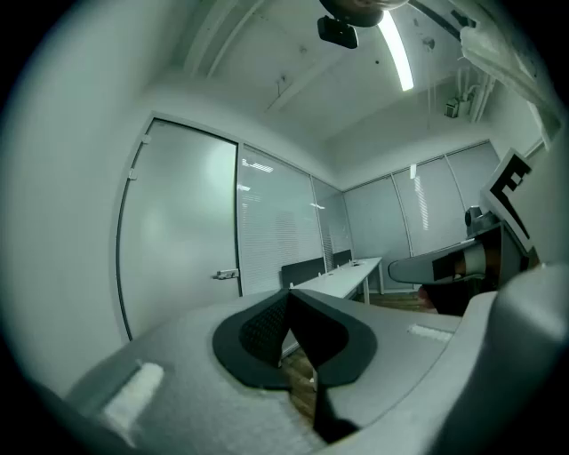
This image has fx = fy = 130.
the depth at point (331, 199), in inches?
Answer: 94.1
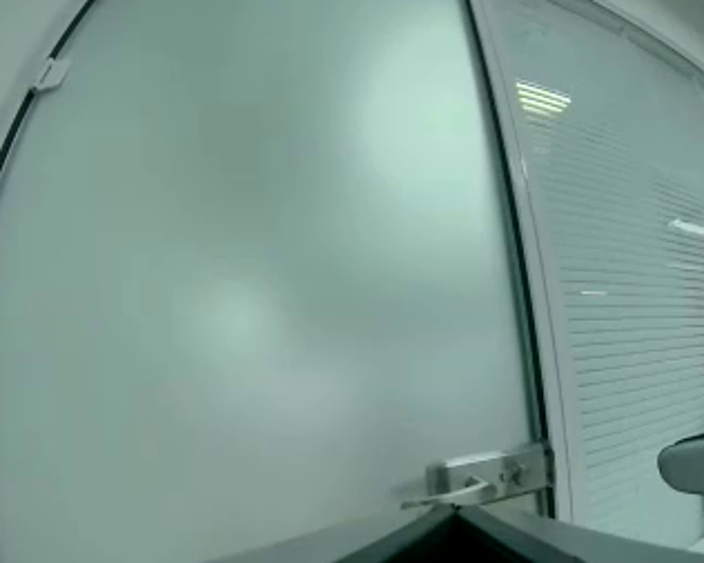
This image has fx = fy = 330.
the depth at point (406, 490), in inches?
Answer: 14.7
